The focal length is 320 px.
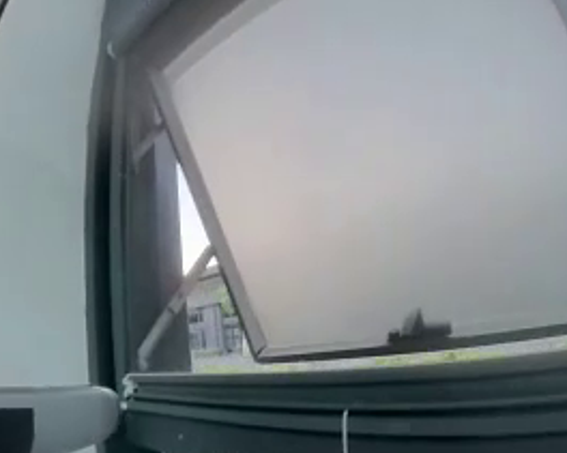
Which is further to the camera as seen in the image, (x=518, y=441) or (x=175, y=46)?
(x=175, y=46)

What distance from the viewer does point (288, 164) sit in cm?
67.2

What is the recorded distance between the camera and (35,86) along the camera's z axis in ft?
1.84

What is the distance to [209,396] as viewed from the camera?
14.14 inches

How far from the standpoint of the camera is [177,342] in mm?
598

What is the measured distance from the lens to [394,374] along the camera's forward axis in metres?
0.26

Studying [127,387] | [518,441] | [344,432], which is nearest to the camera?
[518,441]

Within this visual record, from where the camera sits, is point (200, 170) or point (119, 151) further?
point (200, 170)

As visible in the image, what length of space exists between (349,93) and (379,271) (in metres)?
0.33

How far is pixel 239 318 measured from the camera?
2.478 feet

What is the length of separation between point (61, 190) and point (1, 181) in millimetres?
115

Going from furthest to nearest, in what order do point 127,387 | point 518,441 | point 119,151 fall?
point 119,151 → point 127,387 → point 518,441

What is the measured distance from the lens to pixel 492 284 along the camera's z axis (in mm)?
522

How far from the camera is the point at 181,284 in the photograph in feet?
2.17

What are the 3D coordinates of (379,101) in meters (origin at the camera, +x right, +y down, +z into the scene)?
(0.169, -0.222, 0.577)

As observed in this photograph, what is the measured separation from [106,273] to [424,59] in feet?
2.20

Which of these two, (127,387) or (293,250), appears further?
(293,250)

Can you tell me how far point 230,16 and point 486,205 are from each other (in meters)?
0.62

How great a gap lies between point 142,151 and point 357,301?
0.55 metres

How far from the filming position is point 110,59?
69.1 cm

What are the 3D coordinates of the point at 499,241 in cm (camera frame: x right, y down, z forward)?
(36.5, 1.2, 51.4)

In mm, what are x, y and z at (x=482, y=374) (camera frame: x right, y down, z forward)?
(160, 108, 222)

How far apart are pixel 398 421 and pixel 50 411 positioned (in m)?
0.26
